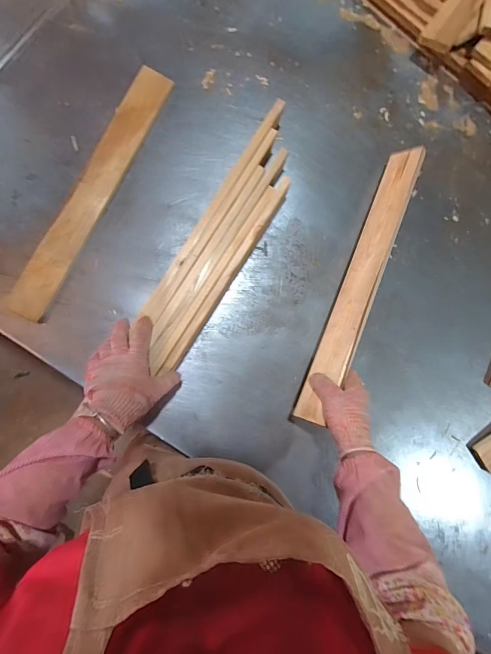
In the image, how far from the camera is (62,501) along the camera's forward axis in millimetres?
390

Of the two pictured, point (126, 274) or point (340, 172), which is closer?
point (126, 274)

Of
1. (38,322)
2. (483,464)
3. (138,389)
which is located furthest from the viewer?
(483,464)

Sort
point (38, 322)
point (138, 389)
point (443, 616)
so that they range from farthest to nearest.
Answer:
1. point (38, 322)
2. point (138, 389)
3. point (443, 616)

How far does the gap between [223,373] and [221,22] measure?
63.5 cm

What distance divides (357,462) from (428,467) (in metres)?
0.281

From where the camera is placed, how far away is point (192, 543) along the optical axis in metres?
0.237

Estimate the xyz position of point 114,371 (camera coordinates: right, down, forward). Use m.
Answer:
(-0.188, 0.065, 0.497)

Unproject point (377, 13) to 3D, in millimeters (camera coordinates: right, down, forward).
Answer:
(256, -605, 671)

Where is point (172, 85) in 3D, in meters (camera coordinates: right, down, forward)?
(-0.127, -0.424, 0.617)

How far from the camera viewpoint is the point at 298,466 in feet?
2.008

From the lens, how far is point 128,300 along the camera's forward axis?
596mm

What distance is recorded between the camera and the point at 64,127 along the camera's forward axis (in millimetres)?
581

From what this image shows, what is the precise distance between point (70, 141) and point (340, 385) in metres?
0.597

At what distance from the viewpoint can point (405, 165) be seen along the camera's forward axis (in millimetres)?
611

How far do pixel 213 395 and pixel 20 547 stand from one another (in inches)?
13.06

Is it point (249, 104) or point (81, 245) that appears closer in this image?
point (81, 245)

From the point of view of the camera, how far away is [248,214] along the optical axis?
581 millimetres

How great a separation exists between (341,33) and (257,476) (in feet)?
2.650

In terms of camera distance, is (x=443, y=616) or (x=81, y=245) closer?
(x=443, y=616)

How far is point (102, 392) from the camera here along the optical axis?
0.479 m

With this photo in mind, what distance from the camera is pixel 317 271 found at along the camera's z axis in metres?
0.643

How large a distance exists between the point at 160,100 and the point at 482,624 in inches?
44.13
